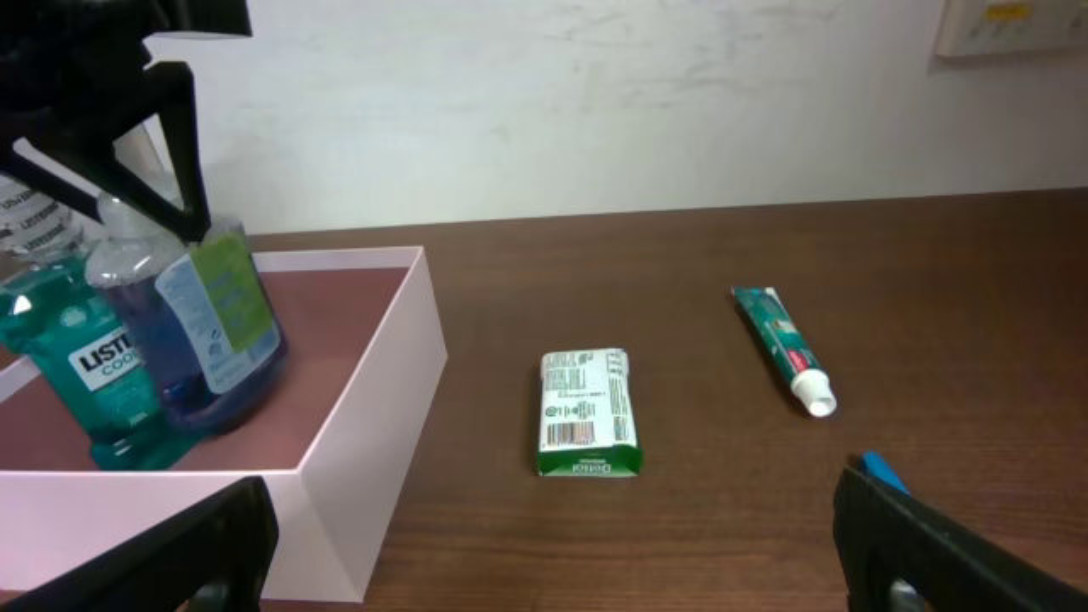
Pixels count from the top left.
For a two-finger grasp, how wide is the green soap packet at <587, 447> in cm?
5.1 cm
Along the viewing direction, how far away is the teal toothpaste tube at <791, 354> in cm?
35.1 cm
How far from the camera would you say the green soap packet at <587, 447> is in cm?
29.1 cm
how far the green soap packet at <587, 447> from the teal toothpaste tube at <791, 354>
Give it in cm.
15.5 cm
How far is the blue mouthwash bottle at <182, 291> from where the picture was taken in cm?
29.3 cm
